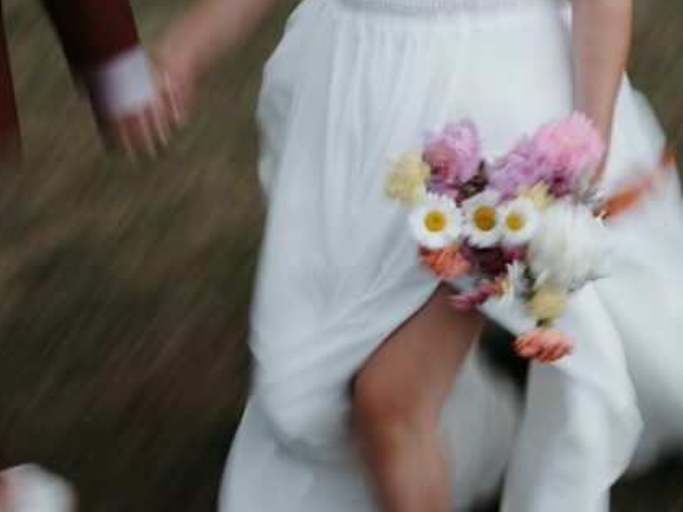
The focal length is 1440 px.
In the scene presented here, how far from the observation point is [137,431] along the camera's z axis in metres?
3.17

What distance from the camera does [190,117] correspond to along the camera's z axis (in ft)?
14.8

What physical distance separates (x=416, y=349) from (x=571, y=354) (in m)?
0.25

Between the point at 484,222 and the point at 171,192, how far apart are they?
2.16m

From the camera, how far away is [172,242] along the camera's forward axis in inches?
152

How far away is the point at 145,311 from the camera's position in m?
3.59

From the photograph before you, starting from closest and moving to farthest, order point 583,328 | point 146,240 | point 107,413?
point 583,328 → point 107,413 → point 146,240

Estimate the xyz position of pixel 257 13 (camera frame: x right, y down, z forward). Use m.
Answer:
(-0.15, -0.43, 2.59)

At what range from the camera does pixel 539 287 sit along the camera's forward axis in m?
2.03

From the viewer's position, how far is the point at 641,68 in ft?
15.3

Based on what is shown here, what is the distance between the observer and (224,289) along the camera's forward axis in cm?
366

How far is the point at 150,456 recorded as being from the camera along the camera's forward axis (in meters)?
3.10

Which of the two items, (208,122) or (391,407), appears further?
(208,122)

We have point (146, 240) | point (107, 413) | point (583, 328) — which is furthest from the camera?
point (146, 240)

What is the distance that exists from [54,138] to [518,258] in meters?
2.69

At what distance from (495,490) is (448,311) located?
2.30 ft

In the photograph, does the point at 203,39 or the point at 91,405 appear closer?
the point at 203,39

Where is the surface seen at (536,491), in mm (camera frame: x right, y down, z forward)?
(329, 399, 2418)

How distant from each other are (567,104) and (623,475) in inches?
36.7

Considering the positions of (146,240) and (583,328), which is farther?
(146,240)

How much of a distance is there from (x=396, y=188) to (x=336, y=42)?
1.44ft

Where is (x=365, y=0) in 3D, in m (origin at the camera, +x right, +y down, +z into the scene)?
(0.04, -0.41, 2.36)

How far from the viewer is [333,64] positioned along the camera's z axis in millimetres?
2402
